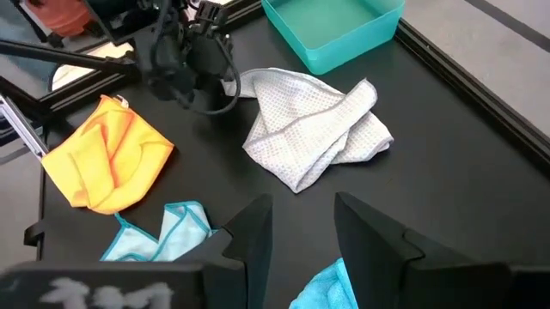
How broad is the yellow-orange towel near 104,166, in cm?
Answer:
18.8
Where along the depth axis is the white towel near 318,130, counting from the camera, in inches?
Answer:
16.5
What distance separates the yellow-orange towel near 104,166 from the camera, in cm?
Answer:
47.3
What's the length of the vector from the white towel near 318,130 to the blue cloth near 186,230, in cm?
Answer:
23.9
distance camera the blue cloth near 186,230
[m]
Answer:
0.385
